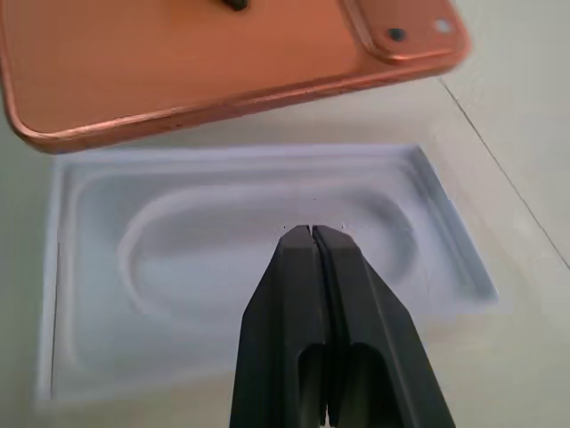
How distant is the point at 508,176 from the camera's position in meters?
0.251

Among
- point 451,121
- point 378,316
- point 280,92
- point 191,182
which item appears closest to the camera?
point 378,316

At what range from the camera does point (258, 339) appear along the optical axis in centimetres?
6.0

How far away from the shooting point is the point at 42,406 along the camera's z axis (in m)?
0.114

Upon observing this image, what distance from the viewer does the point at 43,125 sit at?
10.0 cm

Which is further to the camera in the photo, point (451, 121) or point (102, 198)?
point (451, 121)

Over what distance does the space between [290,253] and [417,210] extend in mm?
152

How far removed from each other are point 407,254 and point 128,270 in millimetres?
138

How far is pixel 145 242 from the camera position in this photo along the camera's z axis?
15.3 cm

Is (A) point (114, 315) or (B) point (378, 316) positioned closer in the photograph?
(B) point (378, 316)

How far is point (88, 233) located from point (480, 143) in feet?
0.877

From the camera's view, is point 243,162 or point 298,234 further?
point 243,162

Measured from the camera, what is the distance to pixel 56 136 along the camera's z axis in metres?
0.100

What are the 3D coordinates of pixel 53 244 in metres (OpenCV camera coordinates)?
(-0.092, 0.013, 0.141)

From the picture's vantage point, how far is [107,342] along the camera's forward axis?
128mm

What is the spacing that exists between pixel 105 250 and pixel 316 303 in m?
0.114

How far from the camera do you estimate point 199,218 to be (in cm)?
16.6

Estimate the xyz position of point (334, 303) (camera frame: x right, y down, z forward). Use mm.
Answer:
(10, 17, 65)

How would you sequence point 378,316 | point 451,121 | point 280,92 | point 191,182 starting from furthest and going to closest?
1. point 451,121
2. point 191,182
3. point 280,92
4. point 378,316

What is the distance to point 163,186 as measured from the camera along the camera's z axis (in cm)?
17.0

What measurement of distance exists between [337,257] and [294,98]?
0.243 ft

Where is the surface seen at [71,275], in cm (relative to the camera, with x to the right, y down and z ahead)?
(-8.2, 2.5, 13.7)
